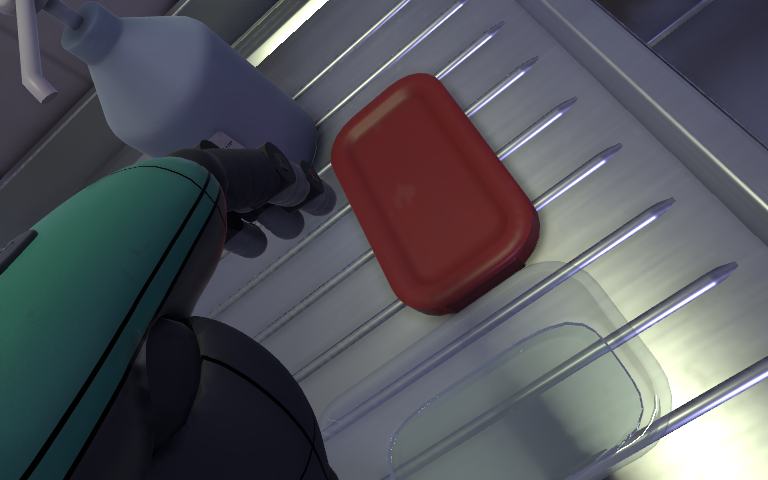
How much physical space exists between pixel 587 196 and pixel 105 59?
29.4 centimetres

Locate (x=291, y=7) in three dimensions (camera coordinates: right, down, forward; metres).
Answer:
(-0.086, -0.215, 0.538)

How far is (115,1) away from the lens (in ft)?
1.677

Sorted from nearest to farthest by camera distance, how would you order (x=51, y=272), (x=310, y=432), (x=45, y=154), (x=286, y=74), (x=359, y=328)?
(x=51, y=272) → (x=310, y=432) → (x=359, y=328) → (x=286, y=74) → (x=45, y=154)

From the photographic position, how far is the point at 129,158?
593mm

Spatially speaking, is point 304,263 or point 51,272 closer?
point 51,272

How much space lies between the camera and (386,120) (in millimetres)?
411

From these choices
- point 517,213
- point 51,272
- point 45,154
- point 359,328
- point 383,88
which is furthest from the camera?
point 45,154

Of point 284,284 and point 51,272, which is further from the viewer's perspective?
point 284,284

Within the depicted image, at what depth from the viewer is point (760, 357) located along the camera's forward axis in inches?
10.21

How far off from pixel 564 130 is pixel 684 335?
0.138m

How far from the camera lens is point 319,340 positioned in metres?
0.392

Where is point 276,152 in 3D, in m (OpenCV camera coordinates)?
(-0.034, -0.028, 0.185)

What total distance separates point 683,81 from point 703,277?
0.111 meters

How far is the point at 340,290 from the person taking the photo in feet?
1.304

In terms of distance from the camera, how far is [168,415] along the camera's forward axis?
0.091 m

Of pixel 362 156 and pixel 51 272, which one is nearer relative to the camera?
pixel 51 272

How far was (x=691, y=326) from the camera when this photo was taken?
10.95 inches

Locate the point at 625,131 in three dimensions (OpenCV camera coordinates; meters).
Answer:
(0.138, -0.062, 0.331)

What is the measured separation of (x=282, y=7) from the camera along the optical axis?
1.790 ft

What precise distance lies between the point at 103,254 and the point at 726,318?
10.78 inches

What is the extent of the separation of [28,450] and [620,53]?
356 mm

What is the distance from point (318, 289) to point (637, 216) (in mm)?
210
